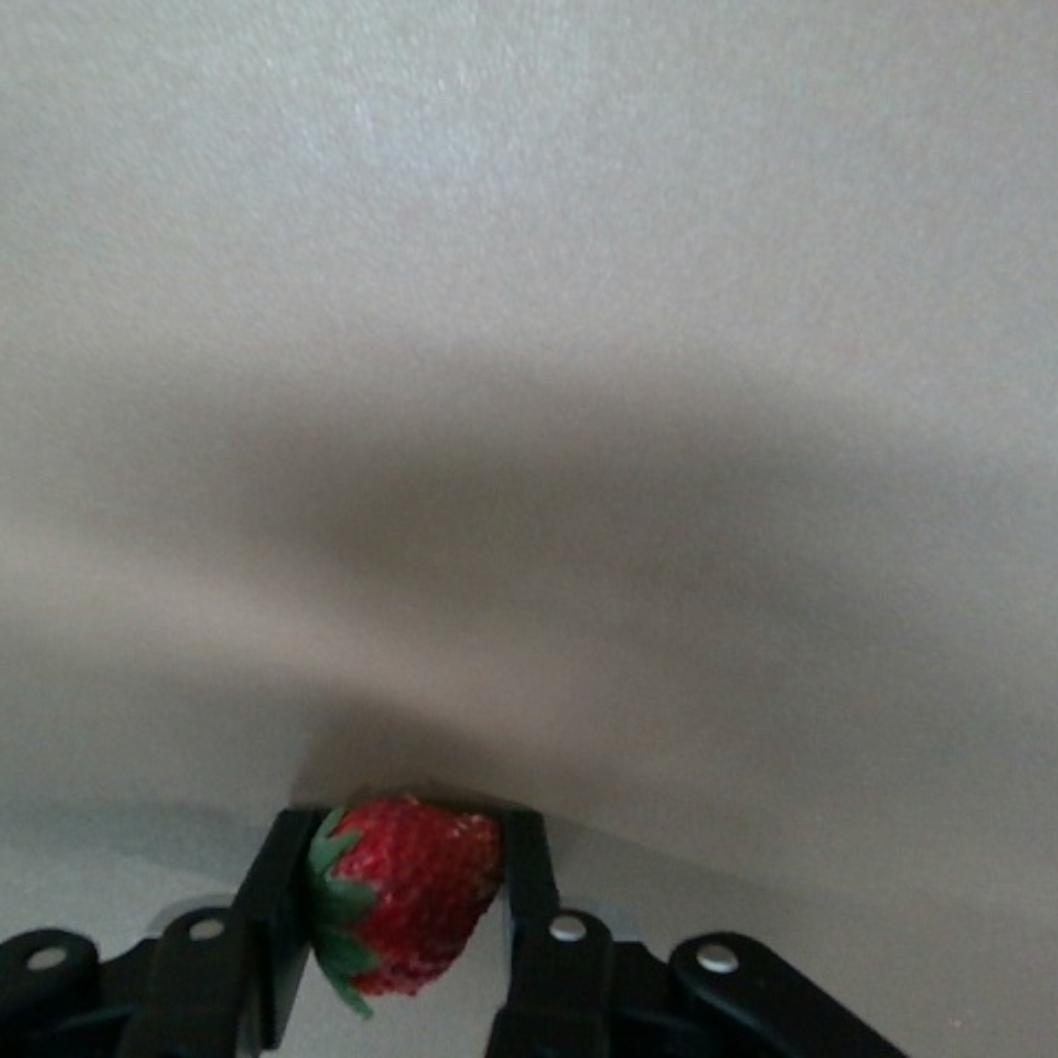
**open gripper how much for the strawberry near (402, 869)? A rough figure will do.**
3 centimeters

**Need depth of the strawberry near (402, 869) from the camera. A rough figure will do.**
13 centimeters

